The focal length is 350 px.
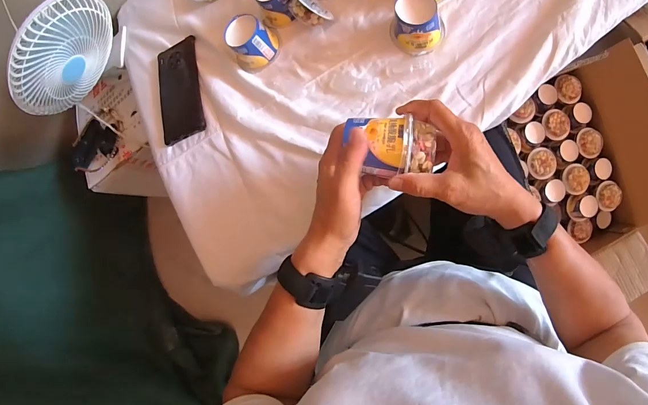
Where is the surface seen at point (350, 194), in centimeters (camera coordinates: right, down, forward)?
(2.2, -0.6, 29.5)

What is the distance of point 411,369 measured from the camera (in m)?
0.261

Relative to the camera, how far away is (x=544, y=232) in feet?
0.885

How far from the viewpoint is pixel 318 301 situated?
1.073 ft

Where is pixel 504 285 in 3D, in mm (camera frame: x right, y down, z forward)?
(219, 109, 393)

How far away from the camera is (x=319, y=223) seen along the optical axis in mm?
318

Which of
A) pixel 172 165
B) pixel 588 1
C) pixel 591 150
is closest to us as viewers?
pixel 588 1

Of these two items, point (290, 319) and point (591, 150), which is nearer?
point (290, 319)

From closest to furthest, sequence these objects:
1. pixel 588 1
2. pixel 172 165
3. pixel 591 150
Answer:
1. pixel 588 1
2. pixel 172 165
3. pixel 591 150

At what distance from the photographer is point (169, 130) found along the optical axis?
1.583ft

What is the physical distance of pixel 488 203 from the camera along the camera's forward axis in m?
0.283

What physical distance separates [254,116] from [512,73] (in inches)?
12.83

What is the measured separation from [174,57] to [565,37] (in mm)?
557

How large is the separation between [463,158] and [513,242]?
0.332ft

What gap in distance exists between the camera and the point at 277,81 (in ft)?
1.437

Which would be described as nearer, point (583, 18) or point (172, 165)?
point (583, 18)

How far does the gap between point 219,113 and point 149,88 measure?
0.518 feet

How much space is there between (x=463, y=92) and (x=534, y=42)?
0.119 metres

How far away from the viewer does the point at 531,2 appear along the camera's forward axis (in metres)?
0.345

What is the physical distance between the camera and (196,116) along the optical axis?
0.467 meters

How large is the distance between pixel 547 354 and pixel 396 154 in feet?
0.702

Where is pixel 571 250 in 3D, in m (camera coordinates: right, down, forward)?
(0.228, 0.053, 0.272)
